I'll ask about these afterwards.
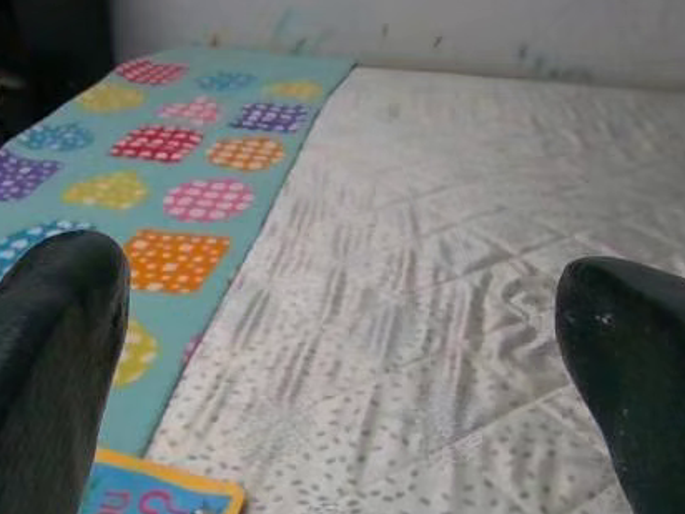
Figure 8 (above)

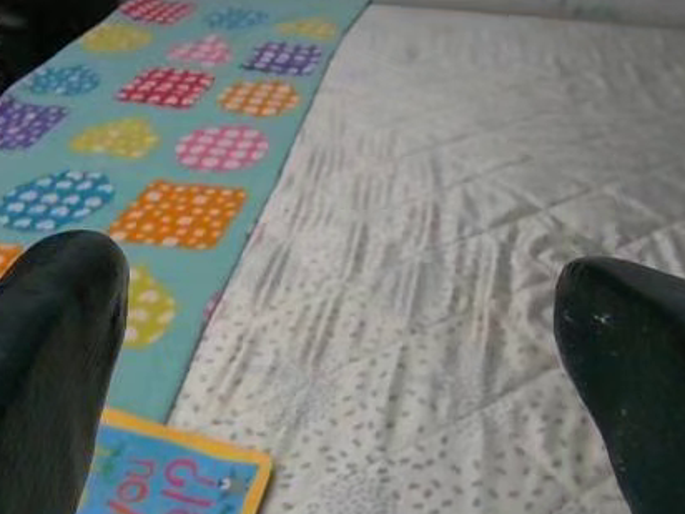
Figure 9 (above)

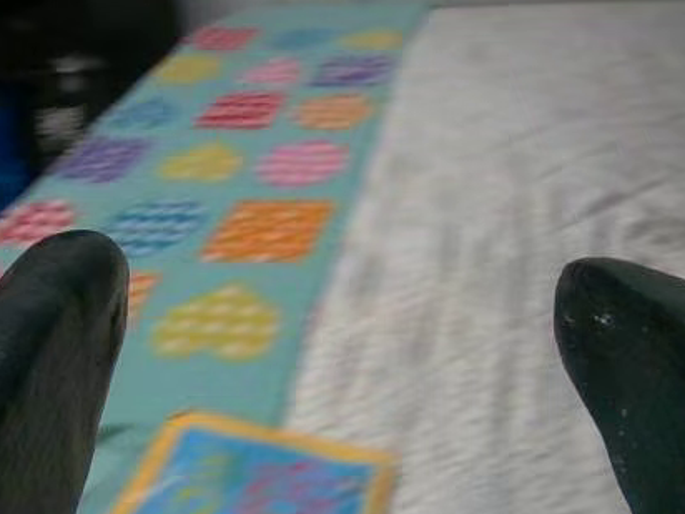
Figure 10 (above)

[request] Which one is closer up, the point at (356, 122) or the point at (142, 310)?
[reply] point at (142, 310)
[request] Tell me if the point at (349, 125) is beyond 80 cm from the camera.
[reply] Yes
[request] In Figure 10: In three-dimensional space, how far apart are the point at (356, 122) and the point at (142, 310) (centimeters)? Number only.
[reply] 47.0
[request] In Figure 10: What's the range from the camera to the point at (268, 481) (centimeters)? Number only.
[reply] 49.8
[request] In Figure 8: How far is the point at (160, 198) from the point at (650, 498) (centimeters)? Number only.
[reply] 90.2
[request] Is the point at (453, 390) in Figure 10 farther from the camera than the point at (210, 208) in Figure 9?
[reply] No
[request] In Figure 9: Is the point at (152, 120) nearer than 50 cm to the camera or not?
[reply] No
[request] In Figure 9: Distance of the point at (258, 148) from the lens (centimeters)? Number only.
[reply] 90.2
